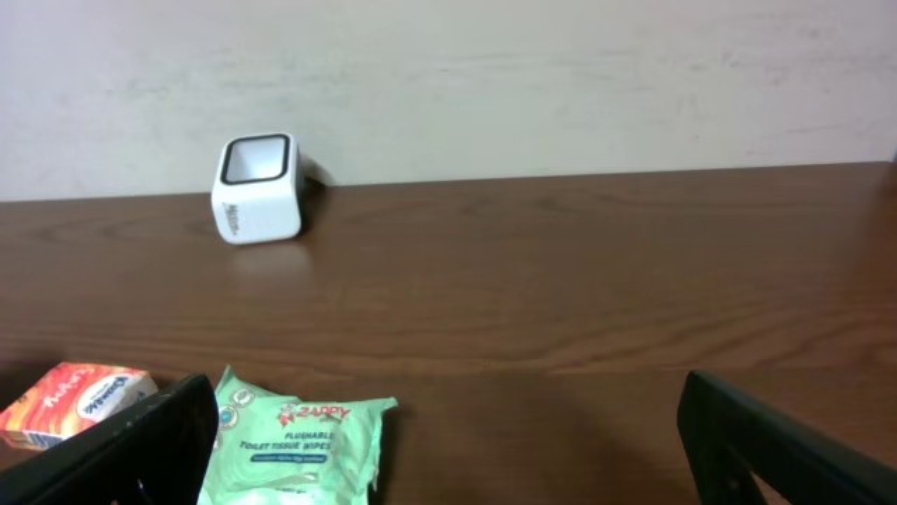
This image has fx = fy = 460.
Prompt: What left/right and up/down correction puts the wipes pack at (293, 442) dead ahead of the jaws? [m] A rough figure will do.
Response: Left 0.08 m / down 0.13 m.

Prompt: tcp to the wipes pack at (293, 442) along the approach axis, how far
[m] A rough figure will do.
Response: About 0.11 m.

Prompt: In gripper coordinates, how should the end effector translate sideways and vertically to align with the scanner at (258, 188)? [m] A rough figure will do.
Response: Left 0.19 m / down 0.06 m.

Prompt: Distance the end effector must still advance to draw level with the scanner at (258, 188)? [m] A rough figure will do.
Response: About 0.38 m.

